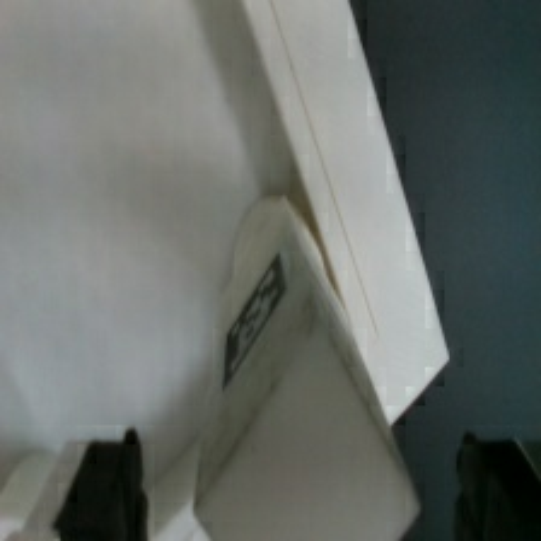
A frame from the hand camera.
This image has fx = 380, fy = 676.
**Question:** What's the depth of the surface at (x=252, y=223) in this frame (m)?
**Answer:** 0.148 m.

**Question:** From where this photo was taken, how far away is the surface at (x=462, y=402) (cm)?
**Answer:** 17.6 cm.

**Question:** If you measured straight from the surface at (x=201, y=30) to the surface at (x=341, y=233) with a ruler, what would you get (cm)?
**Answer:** 6.7 cm.

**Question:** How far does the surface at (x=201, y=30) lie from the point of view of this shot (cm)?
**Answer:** 14.1 cm.

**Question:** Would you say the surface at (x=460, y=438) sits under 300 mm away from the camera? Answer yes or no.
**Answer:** Yes.

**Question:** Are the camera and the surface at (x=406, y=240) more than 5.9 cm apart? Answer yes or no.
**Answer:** Yes.

